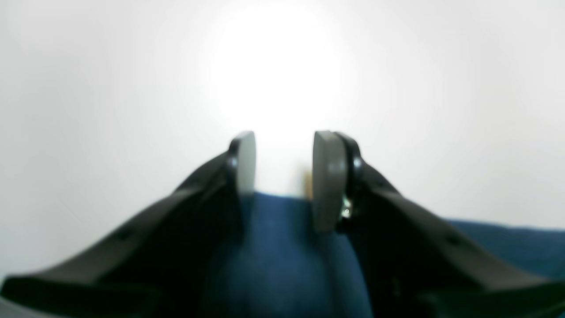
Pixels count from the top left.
(1) Estimate the camera's range to point (10,215).
Options: 14.2 cm | 29.0 cm
Solution: 14.2 cm
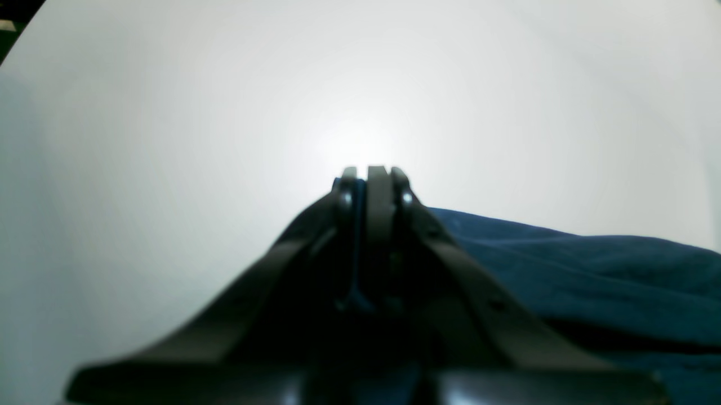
(2) Estimate the camera's range to point (145,36).
Options: 38.8 cm | 13.7 cm | 65.3 cm | 23.0 cm
Solution: 23.0 cm
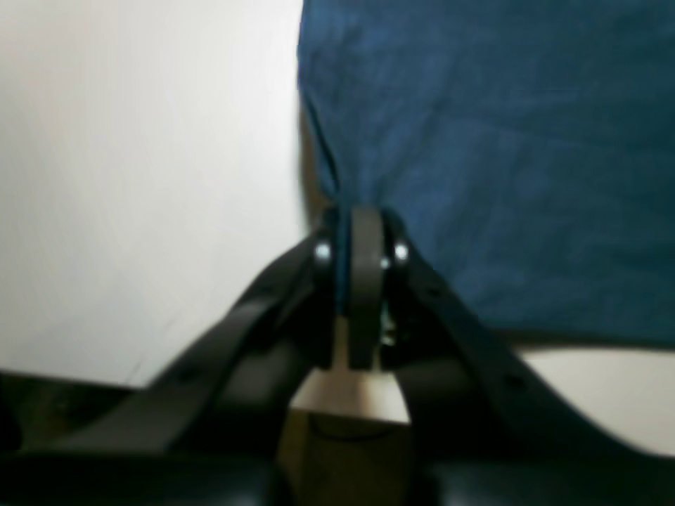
(3) Estimate the camera's range to point (176,38).
Options: 8.9 cm | 18.0 cm | 4.4 cm
Solution: 18.0 cm
